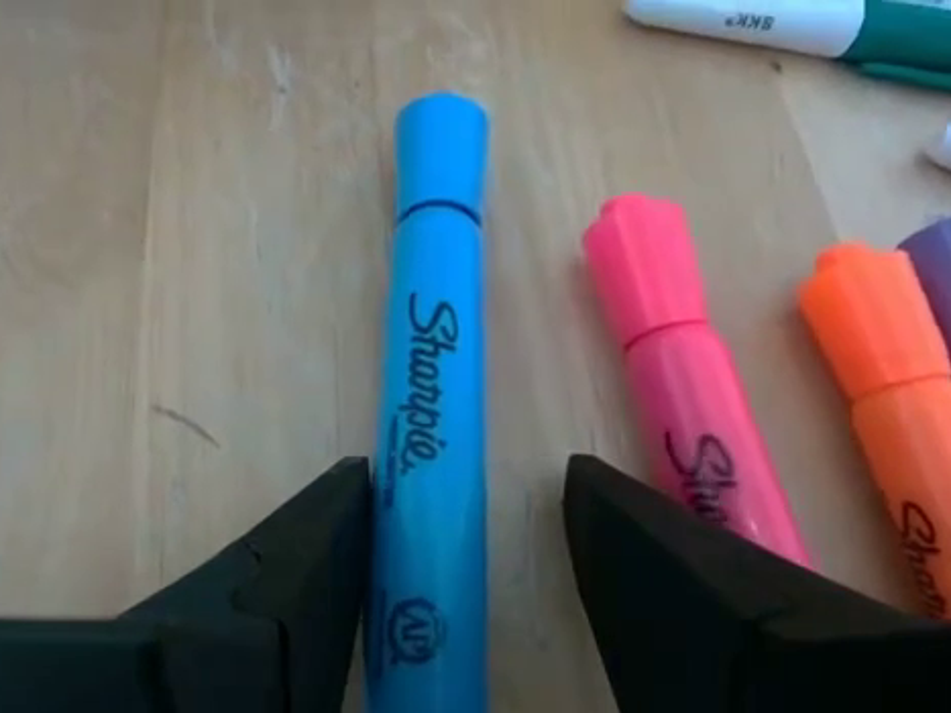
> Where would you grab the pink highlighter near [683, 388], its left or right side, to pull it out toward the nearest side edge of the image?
right
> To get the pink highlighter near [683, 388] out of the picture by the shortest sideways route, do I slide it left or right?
right
